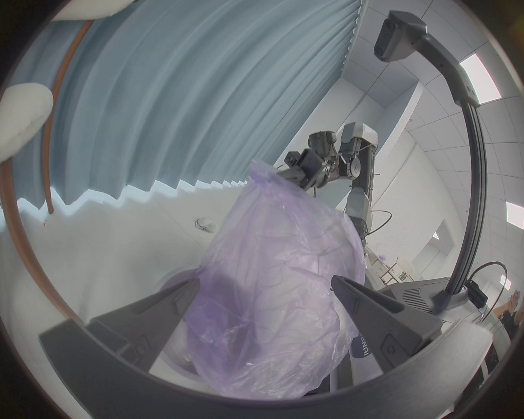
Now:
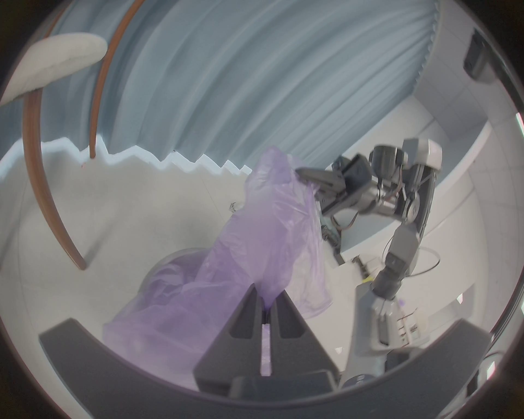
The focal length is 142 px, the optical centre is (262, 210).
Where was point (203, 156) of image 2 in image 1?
[156, 183]
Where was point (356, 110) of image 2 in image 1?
[290, 104]
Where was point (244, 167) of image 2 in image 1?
[197, 183]
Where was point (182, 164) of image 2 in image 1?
[138, 195]
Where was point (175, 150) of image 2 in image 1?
[128, 184]
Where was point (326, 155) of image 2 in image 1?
[272, 150]
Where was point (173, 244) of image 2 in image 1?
[154, 275]
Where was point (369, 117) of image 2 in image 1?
[303, 107]
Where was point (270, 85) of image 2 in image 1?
[205, 100]
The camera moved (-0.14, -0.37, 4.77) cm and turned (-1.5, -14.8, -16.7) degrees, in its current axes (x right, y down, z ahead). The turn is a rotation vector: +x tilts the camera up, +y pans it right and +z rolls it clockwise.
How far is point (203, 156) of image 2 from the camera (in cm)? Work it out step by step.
Match in image 1: (156, 183)
Lens distortion: too large to triangulate
Depth by eye ~ 80.5 cm
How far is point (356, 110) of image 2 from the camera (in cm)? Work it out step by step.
Match in image 1: (290, 104)
Lens distortion: too large to triangulate
Depth by eye ~ 106.3 cm
